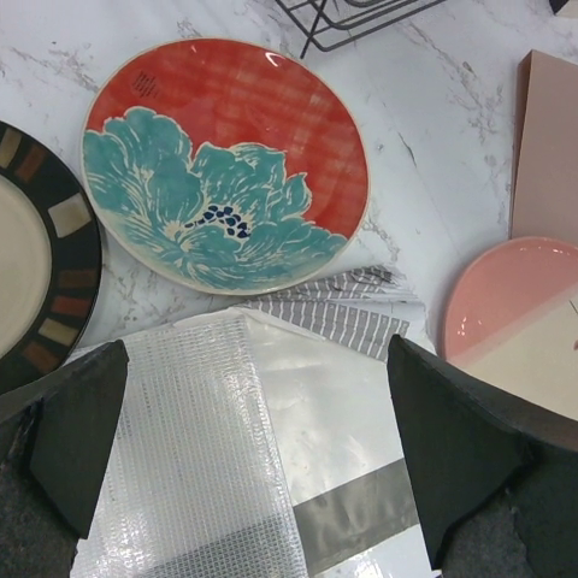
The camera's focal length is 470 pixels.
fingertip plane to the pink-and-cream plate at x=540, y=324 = 14.5 centimeters
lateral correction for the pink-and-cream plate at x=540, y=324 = right
